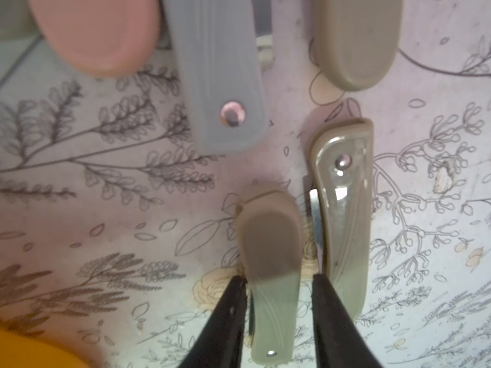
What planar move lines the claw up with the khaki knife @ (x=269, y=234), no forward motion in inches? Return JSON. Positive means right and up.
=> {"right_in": -0.1, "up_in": 1.3}
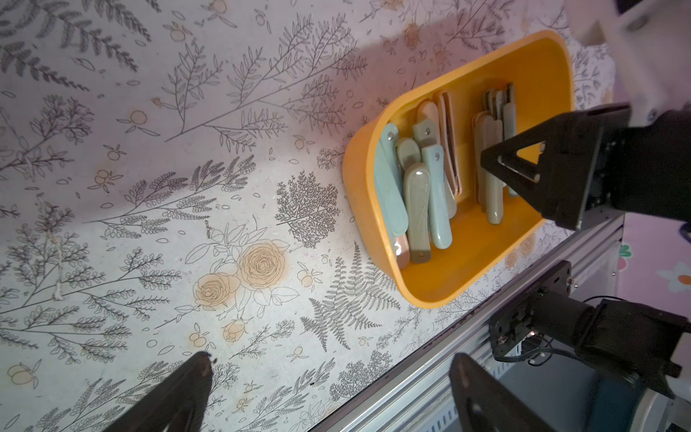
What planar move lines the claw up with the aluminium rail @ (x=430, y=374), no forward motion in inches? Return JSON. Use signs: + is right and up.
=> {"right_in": 5.0, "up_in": -8.8}
